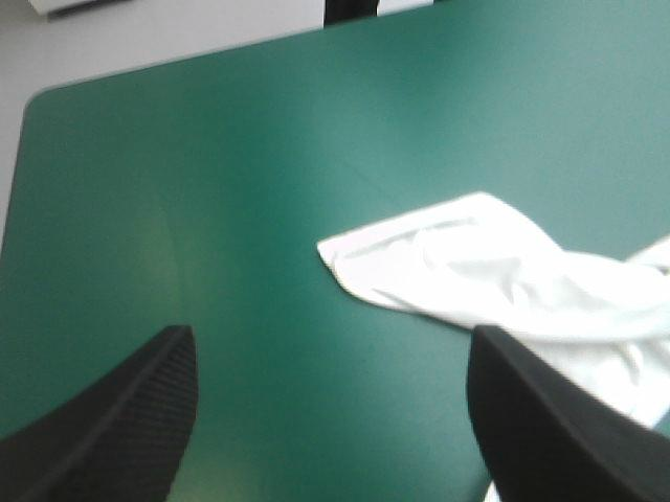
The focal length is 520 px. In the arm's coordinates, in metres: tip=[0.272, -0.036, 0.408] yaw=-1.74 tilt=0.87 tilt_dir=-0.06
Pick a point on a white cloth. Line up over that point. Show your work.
White cloth: at (466, 261)
Where the gripper would land: (393, 462)
Gap right in the image ≈ 0.080 m
Gap up in the image ≈ 0.162 m
Image right, in the arm's axes = (cos(yaw), sin(yaw)) = (cos(-1.74), sin(-1.74)) = (-0.168, -0.986)
Image up, in the arm's axes = (-sin(yaw), cos(yaw)) = (0.986, -0.168)
Move = gap right · image right + gap up · image up = 0.080 · (-0.168, -0.986) + 0.162 · (0.986, -0.168) = (0.146, -0.106) m
Target = tip + move = (0.272, -0.036) + (0.146, -0.106) = (0.418, -0.142) m
Length of the move = √(0.146² + (-0.106)²) = 0.180 m
Lined up already (within 0.02 m)? 0.180 ≥ 0.02, so no
